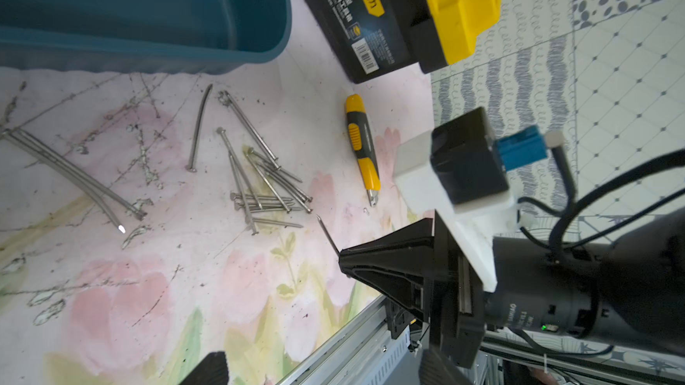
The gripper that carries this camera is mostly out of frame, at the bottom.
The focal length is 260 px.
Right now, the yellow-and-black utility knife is 316 millimeters from the gripper tips.
